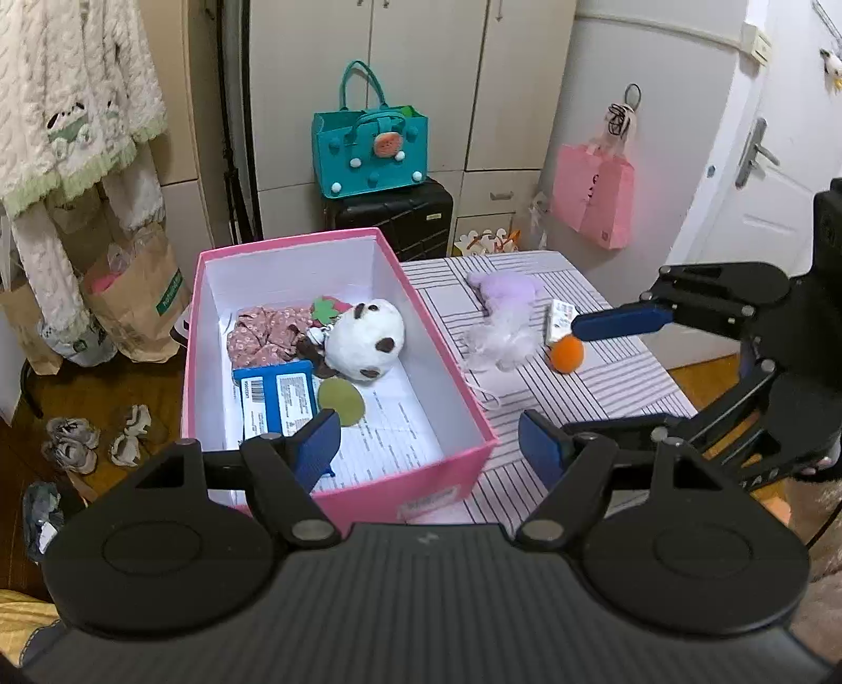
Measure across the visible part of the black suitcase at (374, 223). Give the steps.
Real size ≈ 36.0 cm
Edges: (325, 229), (452, 216)
Size in pixels = √((452 − 325)² + (229 − 216)²) = 128 px
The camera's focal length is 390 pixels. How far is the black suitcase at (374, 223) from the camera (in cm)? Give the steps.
Depth = focal length × real size / size in pixels = 390 × 36.0 / 128 = 109.7 cm
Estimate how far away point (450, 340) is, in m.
0.47
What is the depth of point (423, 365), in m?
0.36
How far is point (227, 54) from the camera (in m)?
0.90
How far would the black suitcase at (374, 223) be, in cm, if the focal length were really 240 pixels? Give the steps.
Depth = focal length × real size / size in pixels = 240 × 36.0 / 128 = 67.5 cm
